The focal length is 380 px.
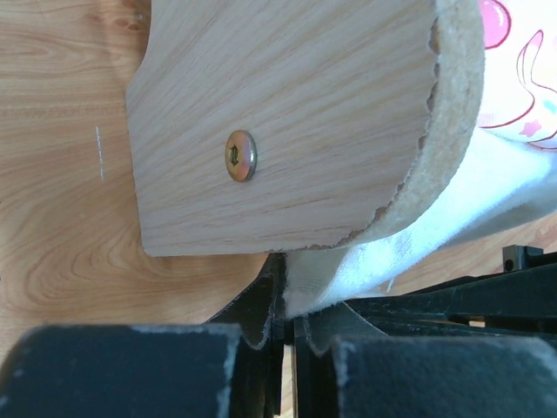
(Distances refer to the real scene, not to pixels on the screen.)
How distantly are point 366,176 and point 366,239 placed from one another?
12mm

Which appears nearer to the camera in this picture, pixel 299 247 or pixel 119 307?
pixel 299 247

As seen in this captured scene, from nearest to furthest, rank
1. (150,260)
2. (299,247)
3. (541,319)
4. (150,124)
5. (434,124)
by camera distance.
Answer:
(434,124) < (299,247) < (541,319) < (150,124) < (150,260)

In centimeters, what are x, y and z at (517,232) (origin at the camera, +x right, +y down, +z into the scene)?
(24.4, 2.4, 37.2)

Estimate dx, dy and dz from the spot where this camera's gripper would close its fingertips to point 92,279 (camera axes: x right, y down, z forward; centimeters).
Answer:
(-8.0, 1.0, 0.7)

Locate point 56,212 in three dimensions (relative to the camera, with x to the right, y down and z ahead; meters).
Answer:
(-0.088, 0.002, 0.151)

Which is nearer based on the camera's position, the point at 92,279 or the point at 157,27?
the point at 157,27

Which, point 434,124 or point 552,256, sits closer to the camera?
point 434,124

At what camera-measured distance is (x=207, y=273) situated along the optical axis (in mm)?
183

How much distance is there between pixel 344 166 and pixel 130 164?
13.3cm

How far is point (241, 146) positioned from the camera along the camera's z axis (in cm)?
8.6

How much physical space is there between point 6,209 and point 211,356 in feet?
0.479

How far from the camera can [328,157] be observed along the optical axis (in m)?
0.065

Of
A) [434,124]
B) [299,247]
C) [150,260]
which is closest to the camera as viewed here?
[434,124]

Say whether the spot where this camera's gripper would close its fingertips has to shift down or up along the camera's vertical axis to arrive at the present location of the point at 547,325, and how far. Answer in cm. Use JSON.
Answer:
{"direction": "down", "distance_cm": 1.9}

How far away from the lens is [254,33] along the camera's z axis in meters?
0.081

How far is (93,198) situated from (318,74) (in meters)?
0.127

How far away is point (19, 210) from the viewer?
5.69 inches

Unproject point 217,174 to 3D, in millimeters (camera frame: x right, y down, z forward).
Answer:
(-16, -9, 101)

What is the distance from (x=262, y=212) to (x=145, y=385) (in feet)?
0.181

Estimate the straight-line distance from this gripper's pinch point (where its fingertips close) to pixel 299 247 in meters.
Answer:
0.076

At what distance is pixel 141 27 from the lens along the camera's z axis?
17.9cm

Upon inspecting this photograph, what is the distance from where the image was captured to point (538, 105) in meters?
0.088

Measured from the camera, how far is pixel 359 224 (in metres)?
0.060

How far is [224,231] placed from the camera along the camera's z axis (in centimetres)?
10.1

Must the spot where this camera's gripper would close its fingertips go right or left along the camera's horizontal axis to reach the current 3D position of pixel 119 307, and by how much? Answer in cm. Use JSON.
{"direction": "left", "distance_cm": 7.1}

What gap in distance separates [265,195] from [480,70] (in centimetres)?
4.7
